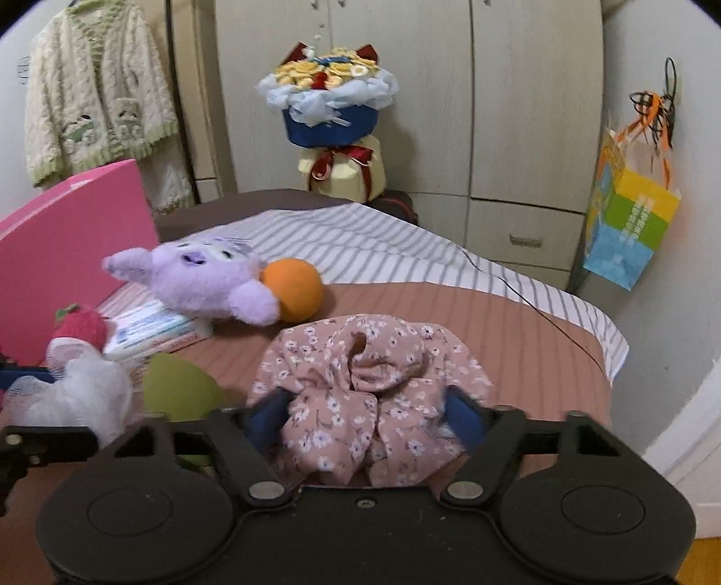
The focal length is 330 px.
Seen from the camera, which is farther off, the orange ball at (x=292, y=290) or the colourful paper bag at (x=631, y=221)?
colourful paper bag
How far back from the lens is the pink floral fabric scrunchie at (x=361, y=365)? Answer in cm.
13.3
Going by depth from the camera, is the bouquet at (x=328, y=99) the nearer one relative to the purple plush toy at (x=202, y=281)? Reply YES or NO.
NO
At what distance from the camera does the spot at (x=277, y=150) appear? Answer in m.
0.875
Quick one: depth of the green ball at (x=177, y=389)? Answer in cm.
12.7
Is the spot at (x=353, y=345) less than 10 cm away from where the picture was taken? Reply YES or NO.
NO
